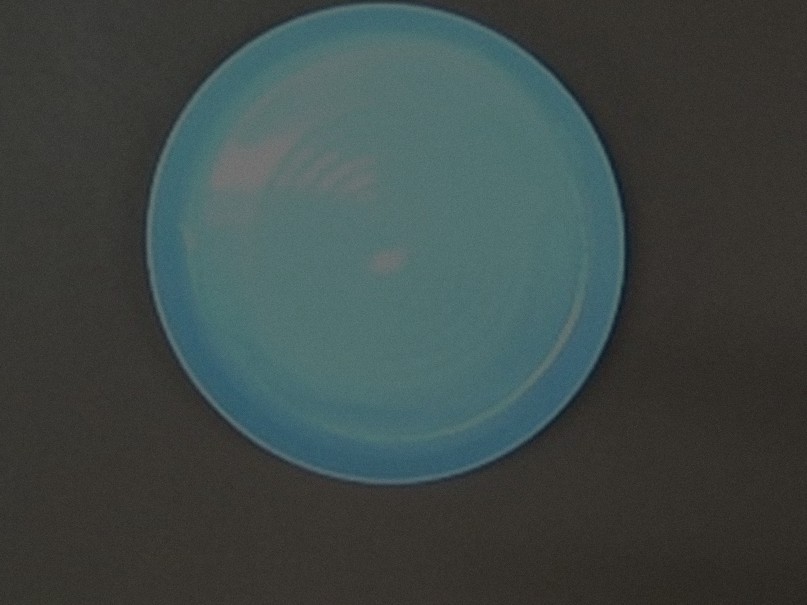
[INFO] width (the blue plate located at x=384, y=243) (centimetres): 18.6
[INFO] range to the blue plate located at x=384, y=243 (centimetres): 50.6
